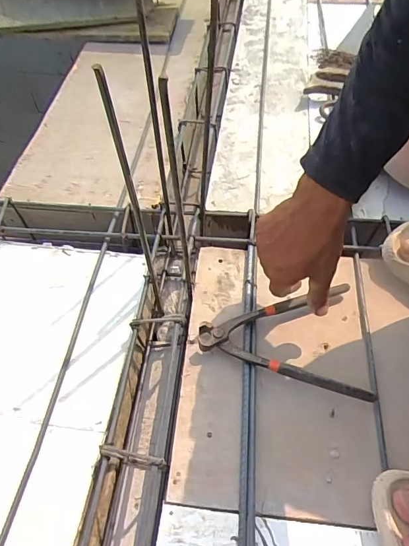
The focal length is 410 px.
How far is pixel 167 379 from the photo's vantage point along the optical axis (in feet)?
2.022

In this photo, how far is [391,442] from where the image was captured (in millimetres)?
457

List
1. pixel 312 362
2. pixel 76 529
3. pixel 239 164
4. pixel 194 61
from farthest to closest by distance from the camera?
pixel 194 61 > pixel 239 164 > pixel 312 362 > pixel 76 529

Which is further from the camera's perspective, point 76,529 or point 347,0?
point 347,0

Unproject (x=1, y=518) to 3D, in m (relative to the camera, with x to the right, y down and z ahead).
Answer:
(-0.214, 0.259, 0.423)

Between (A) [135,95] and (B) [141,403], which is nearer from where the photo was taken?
(B) [141,403]

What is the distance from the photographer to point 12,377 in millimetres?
527

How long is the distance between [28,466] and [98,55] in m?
0.979

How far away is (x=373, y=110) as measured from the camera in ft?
1.172

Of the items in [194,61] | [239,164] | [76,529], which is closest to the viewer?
[76,529]

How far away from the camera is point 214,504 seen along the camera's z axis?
42.2cm

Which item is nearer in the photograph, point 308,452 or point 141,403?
point 308,452

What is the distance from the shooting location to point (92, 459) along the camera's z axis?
463 mm

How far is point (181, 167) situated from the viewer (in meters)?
0.831

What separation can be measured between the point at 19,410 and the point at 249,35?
1.006 metres

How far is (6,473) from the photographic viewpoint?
45.3 centimetres

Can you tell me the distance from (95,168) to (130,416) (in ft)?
1.500

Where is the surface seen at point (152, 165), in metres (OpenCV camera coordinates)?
(-0.096, -0.198, 0.769)

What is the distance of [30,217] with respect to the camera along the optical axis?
724mm

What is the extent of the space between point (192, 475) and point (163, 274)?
1.164 feet

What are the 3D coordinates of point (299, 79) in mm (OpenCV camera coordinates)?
(213, -434, 940)

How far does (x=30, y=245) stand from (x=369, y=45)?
21.38 inches

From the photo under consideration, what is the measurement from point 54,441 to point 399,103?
49.7 centimetres
